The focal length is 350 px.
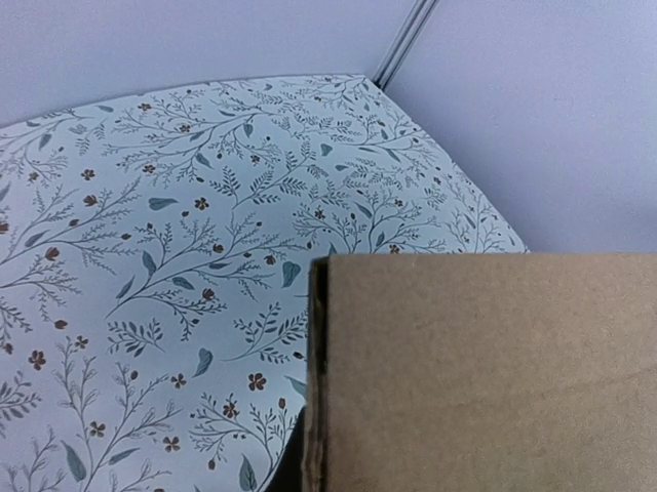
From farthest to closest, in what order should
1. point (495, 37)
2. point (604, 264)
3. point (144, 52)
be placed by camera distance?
point (495, 37)
point (144, 52)
point (604, 264)

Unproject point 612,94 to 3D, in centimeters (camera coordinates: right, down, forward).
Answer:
(48.8, -24.9, 42.0)

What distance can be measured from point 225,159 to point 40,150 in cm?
24.4

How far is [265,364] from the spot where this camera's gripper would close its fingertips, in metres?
0.222

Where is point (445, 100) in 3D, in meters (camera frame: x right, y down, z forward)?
(0.257, -0.302, 0.683)

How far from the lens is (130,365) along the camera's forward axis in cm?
25.1

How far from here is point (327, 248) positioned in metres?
0.405

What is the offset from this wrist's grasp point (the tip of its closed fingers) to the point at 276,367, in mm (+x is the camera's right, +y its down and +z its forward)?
(-45, 62, 209)

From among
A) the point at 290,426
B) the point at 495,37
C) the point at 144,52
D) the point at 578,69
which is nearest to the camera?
the point at 290,426

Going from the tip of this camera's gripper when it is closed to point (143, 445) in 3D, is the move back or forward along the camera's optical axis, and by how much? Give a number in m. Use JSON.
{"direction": "forward", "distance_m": 0.126}

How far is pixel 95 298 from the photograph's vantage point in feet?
0.878

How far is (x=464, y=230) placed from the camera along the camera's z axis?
531 millimetres

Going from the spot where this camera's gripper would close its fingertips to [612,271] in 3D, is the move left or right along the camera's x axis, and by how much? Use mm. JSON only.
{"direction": "right", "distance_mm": 63}

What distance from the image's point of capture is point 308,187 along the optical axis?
449mm

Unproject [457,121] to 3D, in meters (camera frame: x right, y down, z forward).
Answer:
(0.280, -0.254, 0.679)

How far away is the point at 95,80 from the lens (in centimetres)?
37.6

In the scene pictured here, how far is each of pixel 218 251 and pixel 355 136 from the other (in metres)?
0.326

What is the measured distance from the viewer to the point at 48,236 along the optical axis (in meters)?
0.276

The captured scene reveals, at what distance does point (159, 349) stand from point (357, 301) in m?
0.272

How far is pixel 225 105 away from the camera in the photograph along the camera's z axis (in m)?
0.487

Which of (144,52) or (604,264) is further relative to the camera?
(144,52)

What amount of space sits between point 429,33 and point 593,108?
14.92 inches

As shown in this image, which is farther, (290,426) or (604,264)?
(290,426)

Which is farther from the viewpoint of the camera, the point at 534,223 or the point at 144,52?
the point at 534,223

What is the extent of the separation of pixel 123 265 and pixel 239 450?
0.199 metres

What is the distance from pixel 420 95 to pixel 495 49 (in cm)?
20.9

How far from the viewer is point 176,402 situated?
0.821 feet
